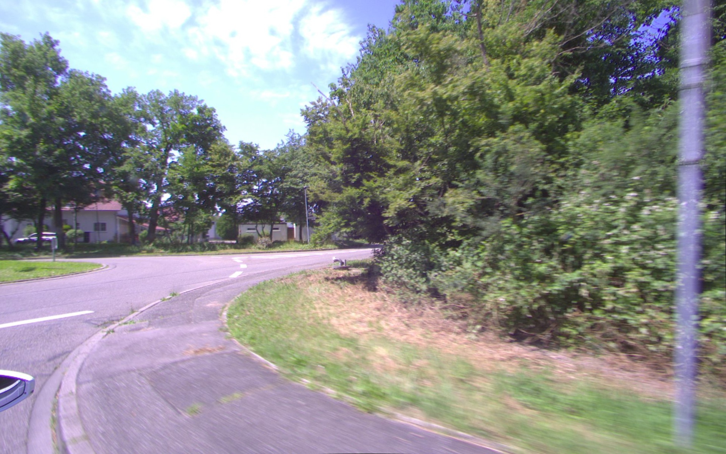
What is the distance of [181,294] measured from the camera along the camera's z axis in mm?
8596

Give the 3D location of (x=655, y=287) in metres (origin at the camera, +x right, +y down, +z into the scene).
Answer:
(4.34, 0.77, 5.53)

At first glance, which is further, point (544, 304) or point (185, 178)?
point (185, 178)

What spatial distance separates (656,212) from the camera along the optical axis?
6066mm

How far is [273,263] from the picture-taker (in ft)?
58.6

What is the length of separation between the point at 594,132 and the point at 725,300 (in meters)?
3.41

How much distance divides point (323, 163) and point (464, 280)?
5.30 m

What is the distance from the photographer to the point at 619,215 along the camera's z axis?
20.3ft

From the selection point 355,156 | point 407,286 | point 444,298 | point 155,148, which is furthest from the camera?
point 155,148

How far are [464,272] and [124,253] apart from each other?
2598 centimetres

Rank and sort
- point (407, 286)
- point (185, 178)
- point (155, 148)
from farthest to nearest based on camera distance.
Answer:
point (185, 178) > point (155, 148) > point (407, 286)

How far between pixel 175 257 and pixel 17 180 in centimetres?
1372

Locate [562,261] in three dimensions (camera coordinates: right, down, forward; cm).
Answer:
(360, 47, 671)

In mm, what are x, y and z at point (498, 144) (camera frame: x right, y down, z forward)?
(2612, -1664, 7167)

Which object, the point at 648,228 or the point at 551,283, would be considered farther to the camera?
the point at 551,283

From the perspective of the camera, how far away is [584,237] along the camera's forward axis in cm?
626

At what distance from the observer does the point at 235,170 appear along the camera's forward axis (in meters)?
32.5

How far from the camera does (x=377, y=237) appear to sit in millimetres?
12890

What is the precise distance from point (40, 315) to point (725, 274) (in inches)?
426

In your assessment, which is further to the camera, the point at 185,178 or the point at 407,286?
the point at 185,178

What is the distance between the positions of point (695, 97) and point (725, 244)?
4214 mm

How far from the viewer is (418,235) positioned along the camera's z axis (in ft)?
35.1

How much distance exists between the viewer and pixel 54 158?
25033 millimetres
